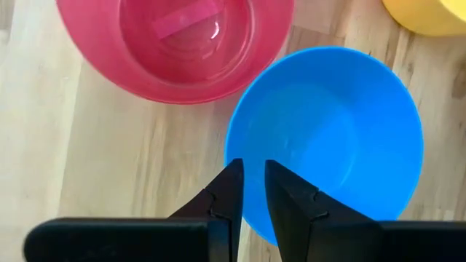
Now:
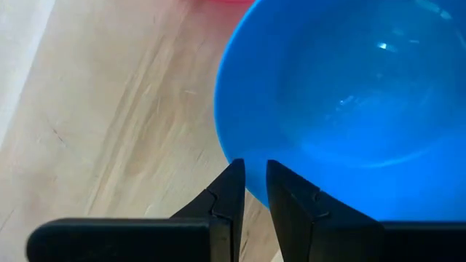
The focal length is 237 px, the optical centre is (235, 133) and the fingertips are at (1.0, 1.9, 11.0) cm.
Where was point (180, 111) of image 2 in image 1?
[183, 168]
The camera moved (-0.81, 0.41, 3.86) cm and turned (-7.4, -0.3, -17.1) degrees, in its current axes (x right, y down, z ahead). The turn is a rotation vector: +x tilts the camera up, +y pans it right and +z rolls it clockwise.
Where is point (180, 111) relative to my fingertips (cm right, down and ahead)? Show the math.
Match in image 1: (183, 168)
Lens distortion: small
Corrected for the turn = (183, 168) rotated by (7.4, 0.3, 17.1) degrees = (181, 121)
Disparity in y = 121 - 111 = 10 px
Pixels from centre = 121 - 133 = -12 px
Depth = (focal length * move down - pixels from centre * move ahead) / disparity = (237 * 0.41 - (-12) * 3.86) / 10 = (97.17 - (-46.32)) / 10 = 143.49 / 10 = 14.3 cm
Right of the camera = (x - centre x) * depth / focal length = (180 - 235) * 14.3 / 237 = -3.3 cm
Down from the camera = (y - centre y) * depth / focal length = (111 - 133) * 14.3 / 237 = -1.3 cm
Offset = (right, down, depth) - fingertips = (-3.3, -1.3, 14.3) - (1.0, 1.9, 11.0) = (-4.3, -3.2, 3.3) cm
Between the fingers? no
